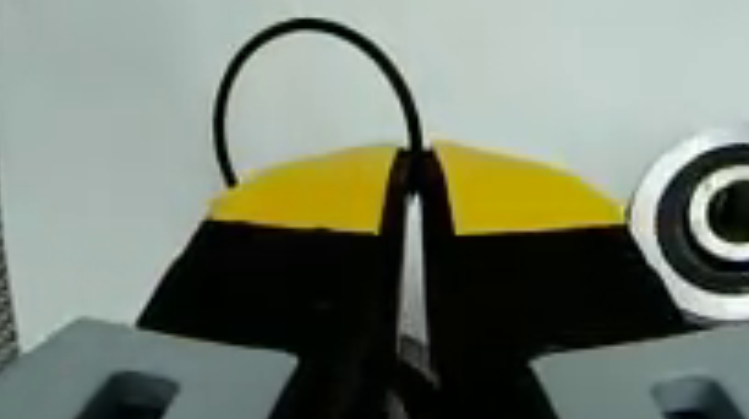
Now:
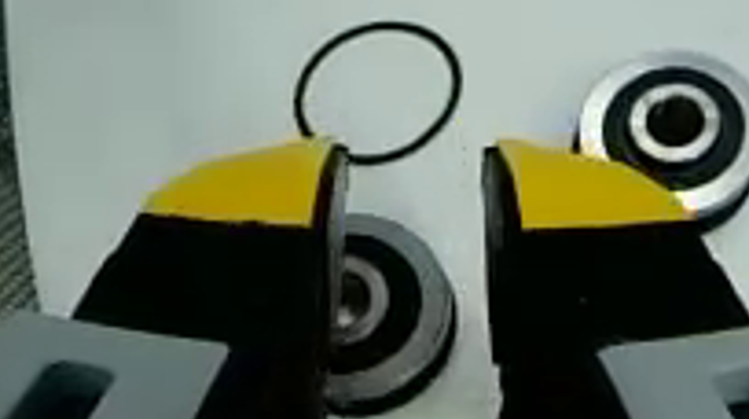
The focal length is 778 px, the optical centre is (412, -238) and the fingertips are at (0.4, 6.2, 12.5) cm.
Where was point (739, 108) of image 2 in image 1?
out of view
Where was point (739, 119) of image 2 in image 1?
out of view
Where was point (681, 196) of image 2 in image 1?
[747, 295]
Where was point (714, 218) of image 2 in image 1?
out of view
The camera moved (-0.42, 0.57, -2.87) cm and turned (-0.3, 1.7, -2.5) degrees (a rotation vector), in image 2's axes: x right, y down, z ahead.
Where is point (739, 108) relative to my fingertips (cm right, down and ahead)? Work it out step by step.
Same point in image 1: out of view, so can't triangulate
Estimated depth ~ 14.5 cm
Right of the camera ~ 7.0 cm
Down from the camera ~ 7.4 cm
From the fingertips = (right, down, depth) - fingertips = (7.0, 7.4, 14.5) - (0.4, 6.2, 12.5) = (6.6, 1.2, 2.0) cm
Between the fingers? no
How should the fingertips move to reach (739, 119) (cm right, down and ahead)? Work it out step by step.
Same point in image 1: out of view, so can't triangulate
Estimated depth ~ 14.3 cm
Right of the camera ~ 7.0 cm
Down from the camera ~ 7.6 cm
From the fingertips = (right, down, depth) - fingertips = (7.0, 7.6, 14.3) - (0.4, 6.2, 12.5) = (6.6, 1.4, 1.8) cm
Between the fingers? no
